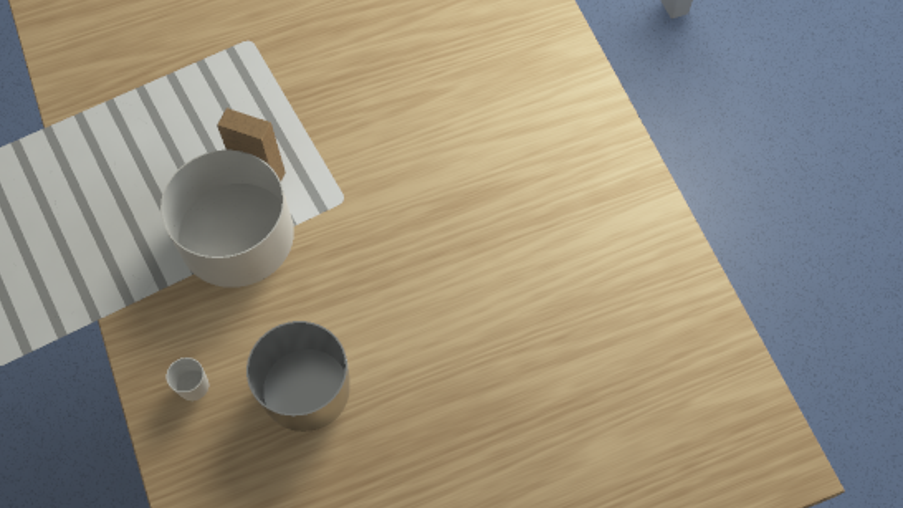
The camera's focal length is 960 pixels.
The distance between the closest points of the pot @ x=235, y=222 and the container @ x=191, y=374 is 11.3 centimetres.
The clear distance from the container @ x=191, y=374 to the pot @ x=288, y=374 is 5.9 centimetres.
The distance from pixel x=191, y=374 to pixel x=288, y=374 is 11.8 centimetres.
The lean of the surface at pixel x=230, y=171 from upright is 0 deg.
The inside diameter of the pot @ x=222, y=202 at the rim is 14.6 centimetres.
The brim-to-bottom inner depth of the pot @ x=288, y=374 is 7.5 centimetres.
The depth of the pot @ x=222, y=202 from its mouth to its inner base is 7.7 centimetres.
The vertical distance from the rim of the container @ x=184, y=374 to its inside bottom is 3.5 centimetres.
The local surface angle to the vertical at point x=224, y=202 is 90 deg.
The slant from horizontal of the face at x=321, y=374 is 0 deg.
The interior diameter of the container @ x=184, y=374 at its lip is 4.1 centimetres.
